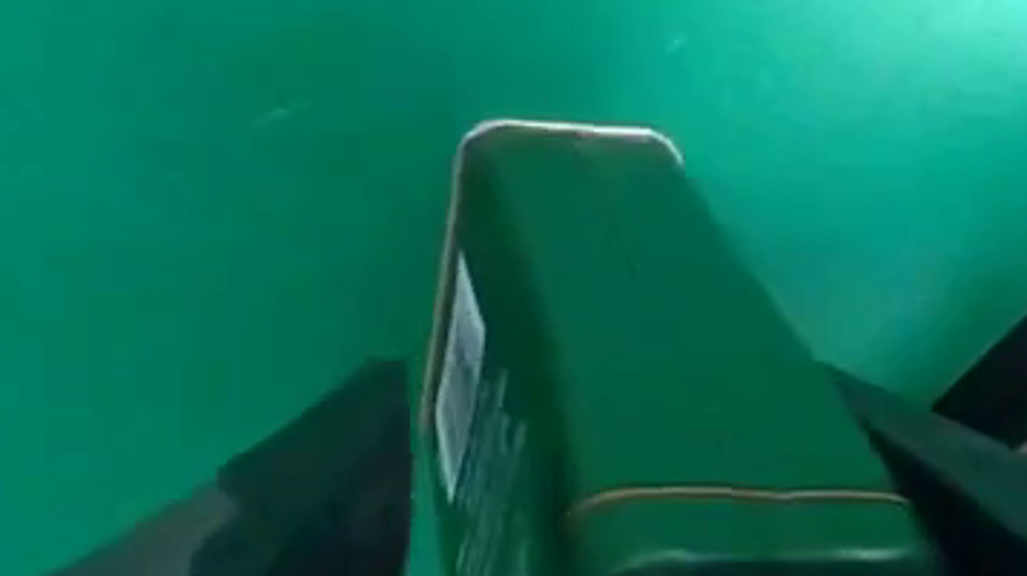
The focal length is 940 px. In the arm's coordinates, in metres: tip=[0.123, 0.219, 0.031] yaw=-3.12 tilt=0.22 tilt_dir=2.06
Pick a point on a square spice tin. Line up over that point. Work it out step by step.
Square spice tin: pixel (586, 293)
Spot straight below the gripper: (558, 222)
Gap right in the picture ≈ -0.005 m (as if seen from straight overhead; perspective puts the point's pixel right of the landing spot)
Gap up in the picture ≈ 0.020 m (as if seen from straight overhead; perspective puts the point's pixel below the landing spot)
Picture right, in the arm's axes = (cos(yaw), sin(yaw)) = (cos(-3.12), sin(-3.12)) = (-1.000, -0.022)
Picture up, in the arm's axes = (-sin(yaw), cos(yaw)) = (0.022, -1.000)
Move = gap right × picture right + gap up × picture up = -0.005 × (-1.000, -0.022) + 0.020 × (0.022, -1.000) = (0.005, -0.020) m
Goal = tip + move = (0.123, 0.219) + (0.005, -0.020) = (0.128, 0.199) m
Distance to move = √(0.005² + (-0.020)²) = 0.021 m
Lined up to begin with (within 0.02 m)? 0.021 ≥ 0.02, so no
